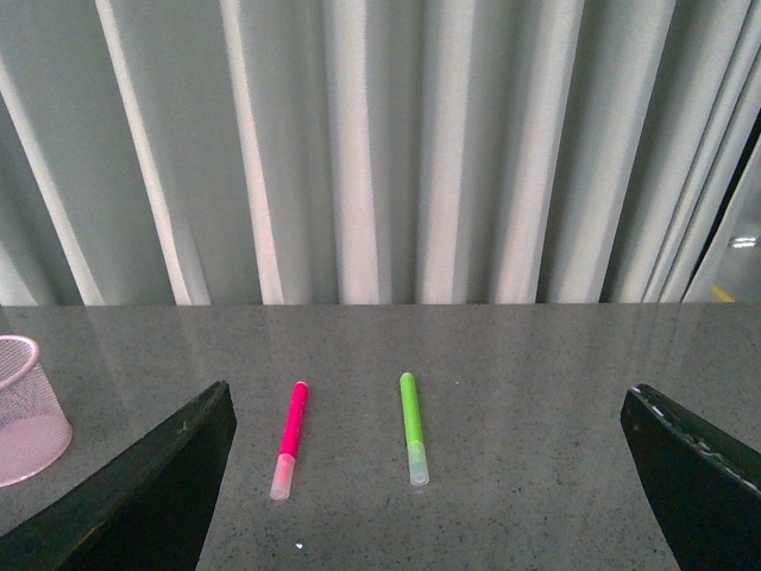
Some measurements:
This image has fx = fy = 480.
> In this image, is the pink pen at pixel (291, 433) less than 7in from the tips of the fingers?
No.
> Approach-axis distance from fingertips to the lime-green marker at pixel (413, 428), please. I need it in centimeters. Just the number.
24.5
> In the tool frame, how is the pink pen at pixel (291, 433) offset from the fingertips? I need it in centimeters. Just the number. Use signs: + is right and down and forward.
[-9.2, 26.7, 24.0]
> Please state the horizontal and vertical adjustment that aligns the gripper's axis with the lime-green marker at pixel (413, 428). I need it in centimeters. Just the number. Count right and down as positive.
[2.1, 26.5]
